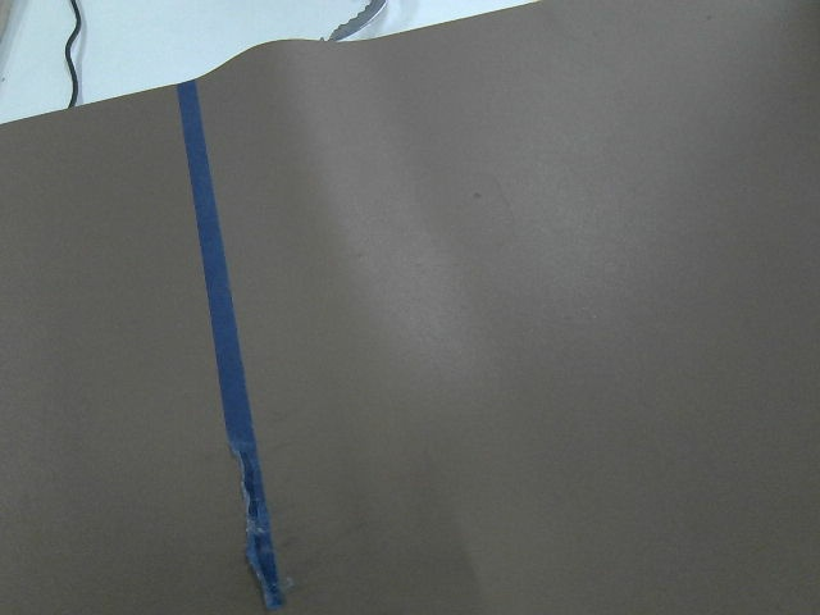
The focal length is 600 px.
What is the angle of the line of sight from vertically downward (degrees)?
~27°
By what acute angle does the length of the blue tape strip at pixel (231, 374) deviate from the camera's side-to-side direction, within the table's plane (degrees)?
~74°
